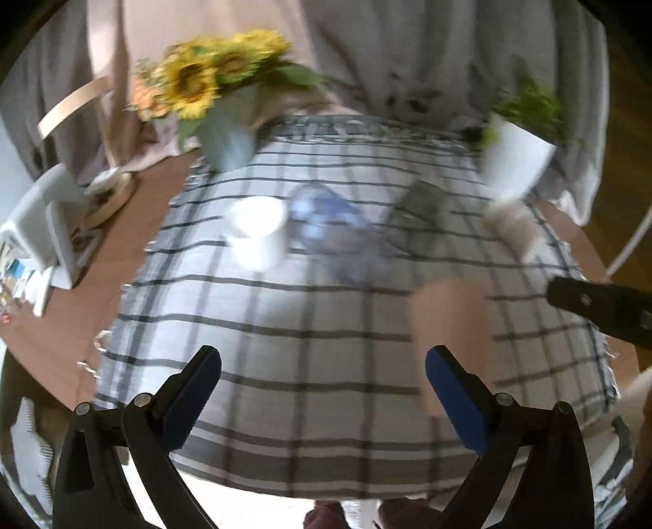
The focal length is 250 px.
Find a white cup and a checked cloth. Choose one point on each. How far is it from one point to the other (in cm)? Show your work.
White cup: pixel (256, 221), depth ≈ 26.6 cm
Checked cloth: pixel (313, 410), depth ≈ 19.3 cm
Gap across the image ≈ 18.7 cm
Depth gap = 26.6 - 19.3 = 7.3 cm
Total distance = √(gap across the image² + depth gap²) = √(18.7² + 7.3²) = 20.1 cm
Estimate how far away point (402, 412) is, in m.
0.188
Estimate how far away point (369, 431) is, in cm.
18.0
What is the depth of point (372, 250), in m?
0.229
